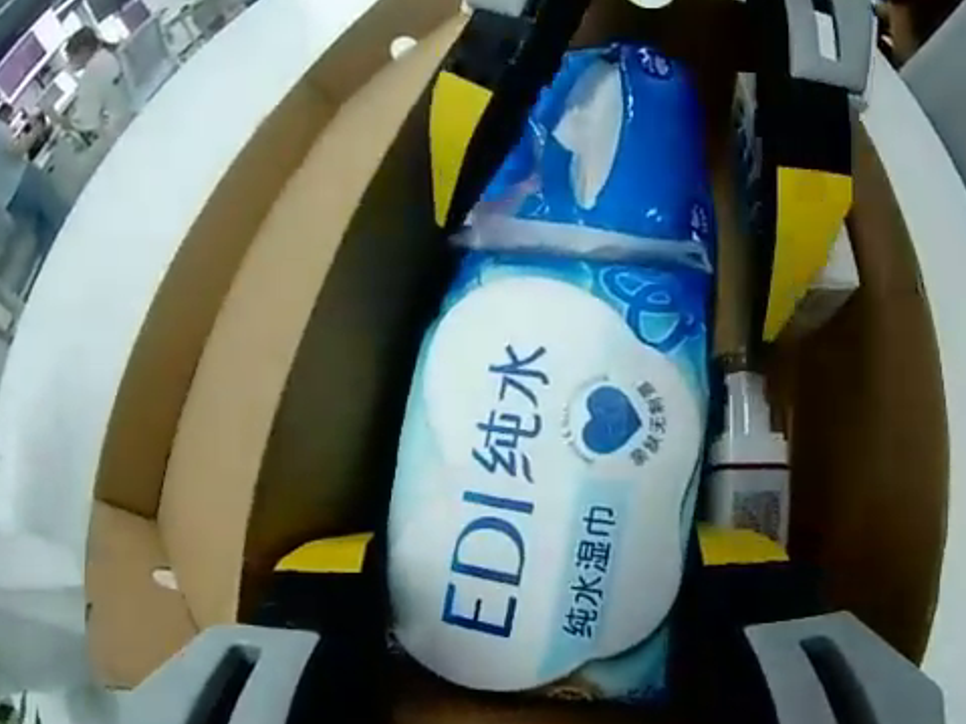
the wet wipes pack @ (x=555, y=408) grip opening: 78 mm
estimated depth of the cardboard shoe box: 84 mm
